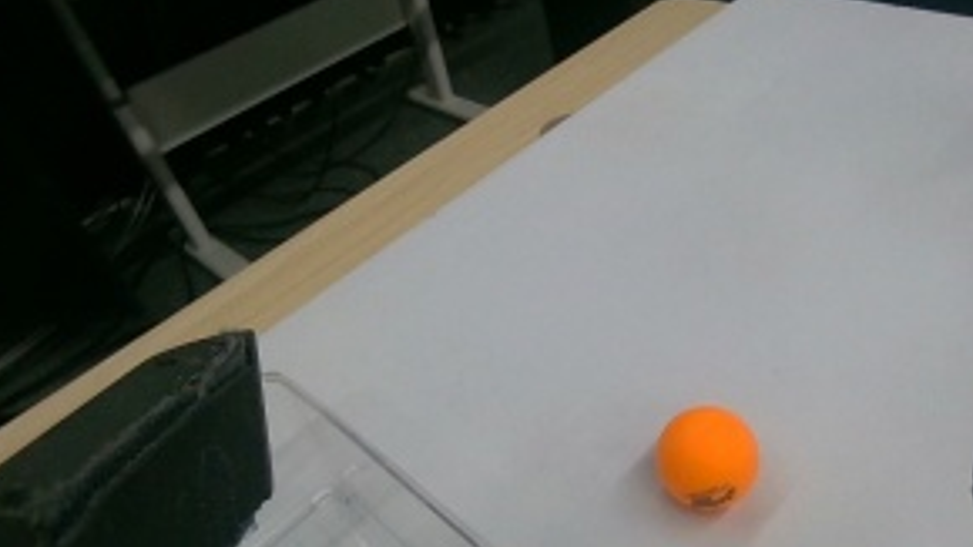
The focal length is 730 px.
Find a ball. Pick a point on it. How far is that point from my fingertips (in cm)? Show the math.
Where the fingertips would meet: pixel (619, 357), depth: about 11.4 cm
Ball: pixel (709, 461), depth: about 27.7 cm
Ahead = object depth - fingertip depth = 27.7 - 11.4 = 16.3 cm
Right of the fingertips: about 4.8 cm
Down from the fingertips: about 5.0 cm
Straight-line distance = sqrt(ahead^2 + right^2 + down^2) = sqrt(16.3^2 + 4.8^2 + 5.0^2) = 17.7 cm
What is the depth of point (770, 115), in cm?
50.9
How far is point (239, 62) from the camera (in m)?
1.726
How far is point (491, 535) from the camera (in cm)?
30.7
